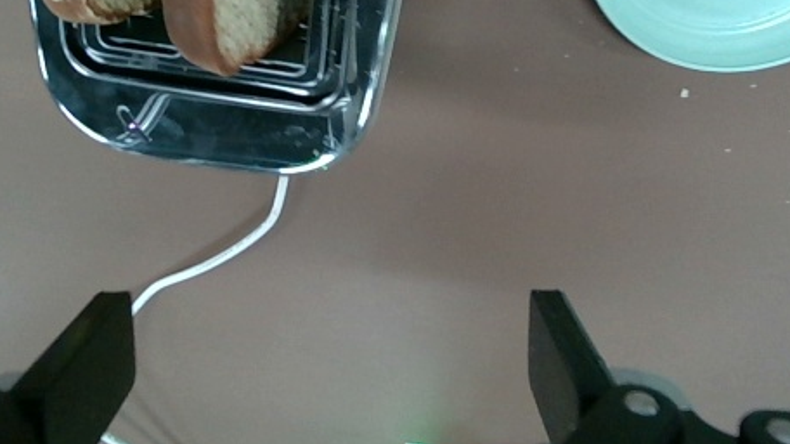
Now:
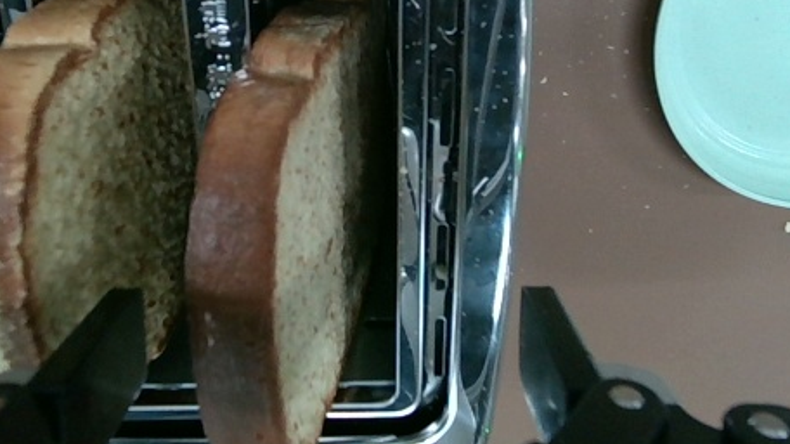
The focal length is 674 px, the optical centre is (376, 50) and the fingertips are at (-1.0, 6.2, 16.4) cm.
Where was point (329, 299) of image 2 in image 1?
out of view
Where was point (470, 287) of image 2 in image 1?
out of view
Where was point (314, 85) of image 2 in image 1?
out of view
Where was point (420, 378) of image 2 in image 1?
[323, 61]
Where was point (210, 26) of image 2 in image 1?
out of view
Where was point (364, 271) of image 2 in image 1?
out of view
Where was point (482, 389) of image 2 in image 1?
[367, 78]
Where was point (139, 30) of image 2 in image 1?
out of view
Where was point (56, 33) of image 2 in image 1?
out of view
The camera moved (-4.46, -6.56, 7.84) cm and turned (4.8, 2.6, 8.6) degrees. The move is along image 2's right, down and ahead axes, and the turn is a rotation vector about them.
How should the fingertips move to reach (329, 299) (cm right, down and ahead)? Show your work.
Match in image 1: out of view, so can't triangulate
Depth ≈ 16.4 cm
Right of the camera = (x - centre x) × depth / focal length = (329 - 376) × 16.4 / 674 = -1.1 cm
Down from the camera = (y - centre y) × depth / focal length = (299 - 50) × 16.4 / 674 = 6.1 cm
From the fingertips = (right, down, depth) - fingertips = (-1.1, 6.1, 16.4) - (-1.0, 6.2, 16.4) = (-0.1, -0.1, 0.0) cm
Would closing now pinch that exact spot? yes
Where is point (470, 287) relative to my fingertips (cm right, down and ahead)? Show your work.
Match in image 1: out of view, so can't triangulate
Depth ≈ 18.7 cm
Right of the camera = (x - centre x) × depth / focal length = (470 - 376) × 18.7 / 674 = 2.6 cm
Down from the camera = (y - centre y) × depth / focal length = (287 - 50) × 18.7 / 674 = 6.6 cm
From the fingertips = (right, down, depth) - fingertips = (2.6, 6.6, 18.7) - (-1.0, 6.2, 16.4) = (3.6, 0.4, 2.3) cm
Would closing now pinch that exact spot? no
